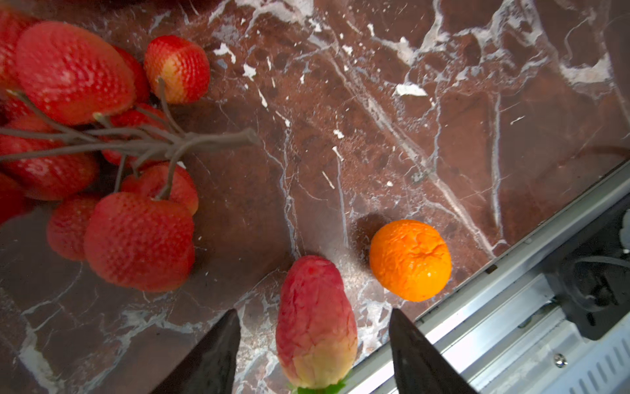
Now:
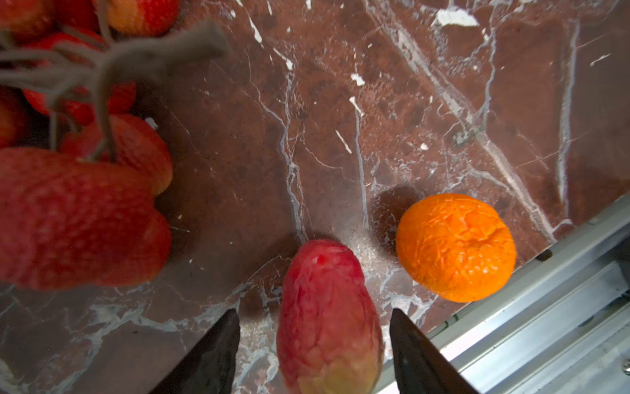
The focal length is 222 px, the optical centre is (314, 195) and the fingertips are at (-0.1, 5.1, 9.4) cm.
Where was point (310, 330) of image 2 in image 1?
[302, 321]
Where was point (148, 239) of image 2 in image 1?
[185, 254]
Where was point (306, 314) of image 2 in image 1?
[299, 310]
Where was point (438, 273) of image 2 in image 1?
[397, 278]
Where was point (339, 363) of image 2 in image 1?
[323, 344]
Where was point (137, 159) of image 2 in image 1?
[177, 195]
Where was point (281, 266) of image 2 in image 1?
[279, 278]
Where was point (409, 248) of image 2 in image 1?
[377, 260]
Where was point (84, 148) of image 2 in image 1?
[145, 189]
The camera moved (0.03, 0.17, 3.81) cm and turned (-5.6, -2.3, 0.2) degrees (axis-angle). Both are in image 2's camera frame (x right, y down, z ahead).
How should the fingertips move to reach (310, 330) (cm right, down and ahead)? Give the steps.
Same point in image 1: (302, 321)
Lens distortion: small
Without the rotation = (302, 321) rotated by (5.6, 2.3, -0.2) degrees = (312, 294)
Shift in y = 294 − 330 = -36 px
Pixels from centre = 294 − 195 = 99 px
Depth = (focal length × move down − pixels from centre × move ahead) / shift = (222 × 0.17 − 99 × 3.81) / (-36) = (37.74 − 377.19) / (-36) = -339.45 / (-36) = 9.4 cm
Right of the camera ≈ -0.2 cm
Down from the camera ≈ 5.3 cm
Offset = (right, down, depth) − fingertips = (-0.2, 5.3, 9.4) − (-0.1, 5.1, 9.4) = (-0.1, 0.2, 0.0) cm
Between the fingers? yes
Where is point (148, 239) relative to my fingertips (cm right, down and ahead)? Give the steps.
Same point in image 1: (185, 254)
Lens distortion: small
Without the rotation = (185, 254) rotated by (5.6, 2.3, -0.2) degrees = (199, 231)
Shift in x = 199 − 148 = 51 px
Pixels from centre = 199 − 314 = -115 px
Depth = (focal length × move right − pixels from centre × move ahead) / shift = (222 × 0.03 − (-115) × 3.81) / 51 = (6.66 − (-438.15)) / 51 = 444.81 / 51 = 8.7 cm
Right of the camera = (x − centre x) × depth / focal length = (148 − 314) × 8.7 / 222 = -6.5 cm
Down from the camera = (y − centre y) × depth / focal length = (239 − 195) × 8.7 / 222 = 1.7 cm
Offset = (right, down, depth) − fingertips = (-6.5, 1.7, 8.7) − (-0.1, 5.1, 9.4) = (-6.4, -3.4, -0.7) cm
Between the fingers? no
